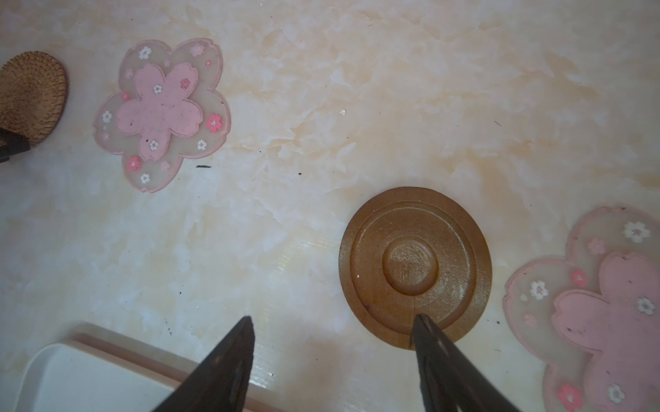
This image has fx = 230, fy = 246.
Relative to the end effector, the brown coaster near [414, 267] falls on the right.
